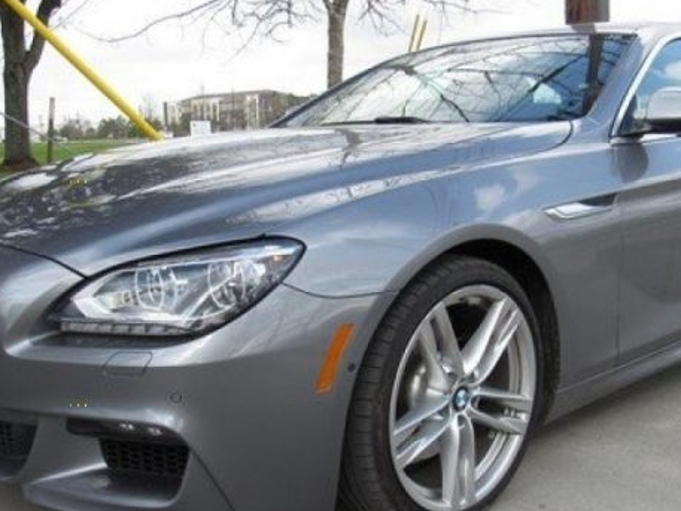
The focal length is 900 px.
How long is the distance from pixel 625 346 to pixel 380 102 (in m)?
1.48

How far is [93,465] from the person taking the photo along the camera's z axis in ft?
7.40

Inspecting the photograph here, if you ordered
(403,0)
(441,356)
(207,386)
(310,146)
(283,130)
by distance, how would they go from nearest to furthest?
1. (207,386)
2. (441,356)
3. (310,146)
4. (283,130)
5. (403,0)

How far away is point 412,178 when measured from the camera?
257 centimetres

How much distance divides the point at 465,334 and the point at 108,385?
113 centimetres

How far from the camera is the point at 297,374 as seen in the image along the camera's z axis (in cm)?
220

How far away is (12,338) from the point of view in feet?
7.35

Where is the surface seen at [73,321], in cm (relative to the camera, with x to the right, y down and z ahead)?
(-65, 16, 221)

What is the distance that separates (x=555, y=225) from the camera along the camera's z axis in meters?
2.82

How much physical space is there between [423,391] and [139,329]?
0.86 m

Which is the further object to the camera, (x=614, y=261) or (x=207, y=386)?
(x=614, y=261)

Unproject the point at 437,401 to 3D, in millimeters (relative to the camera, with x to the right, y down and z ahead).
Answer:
(279, 420, 2570)

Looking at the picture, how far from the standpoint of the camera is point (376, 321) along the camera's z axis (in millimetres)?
2332

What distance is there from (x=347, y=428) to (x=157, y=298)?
602mm

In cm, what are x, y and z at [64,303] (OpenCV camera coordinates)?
(-67, 12, 223)

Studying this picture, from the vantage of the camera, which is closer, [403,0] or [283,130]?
[283,130]

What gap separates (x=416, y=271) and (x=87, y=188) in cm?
107

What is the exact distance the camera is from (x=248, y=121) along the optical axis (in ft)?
32.2

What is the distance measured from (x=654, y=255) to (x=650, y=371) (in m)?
0.46

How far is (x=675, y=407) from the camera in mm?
3659

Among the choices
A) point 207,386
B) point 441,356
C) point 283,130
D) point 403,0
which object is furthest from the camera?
point 403,0

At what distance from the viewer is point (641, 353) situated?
10.6 feet

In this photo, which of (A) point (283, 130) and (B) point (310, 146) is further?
(A) point (283, 130)
